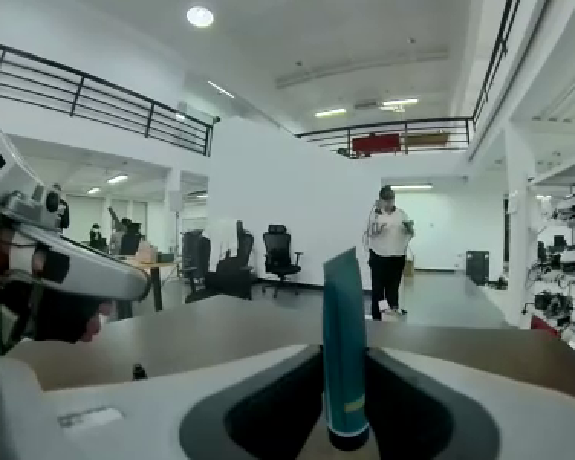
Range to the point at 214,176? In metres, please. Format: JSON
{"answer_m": 5.13}
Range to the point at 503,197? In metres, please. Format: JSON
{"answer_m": 3.98}
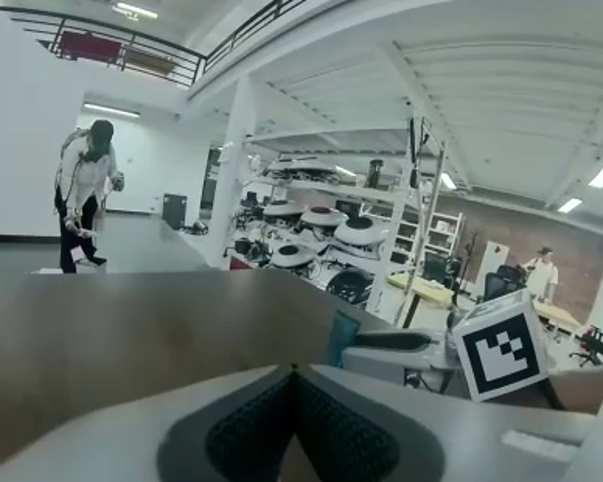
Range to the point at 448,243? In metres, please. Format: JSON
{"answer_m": 4.77}
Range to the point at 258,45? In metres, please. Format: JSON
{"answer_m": 2.14}
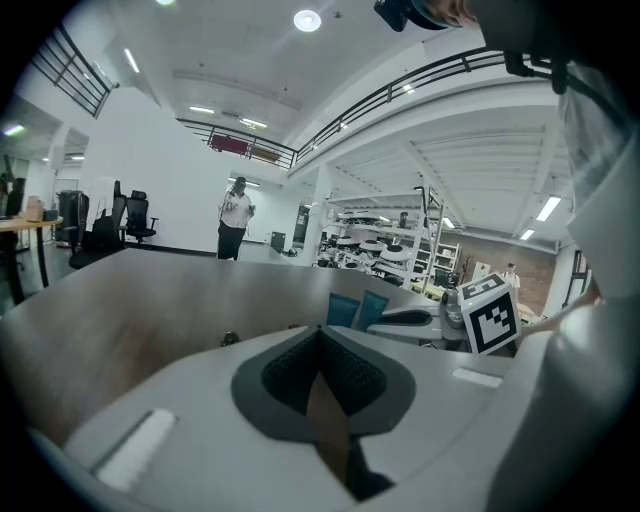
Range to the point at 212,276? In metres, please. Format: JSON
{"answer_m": 0.38}
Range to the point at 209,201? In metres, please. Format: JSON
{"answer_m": 2.67}
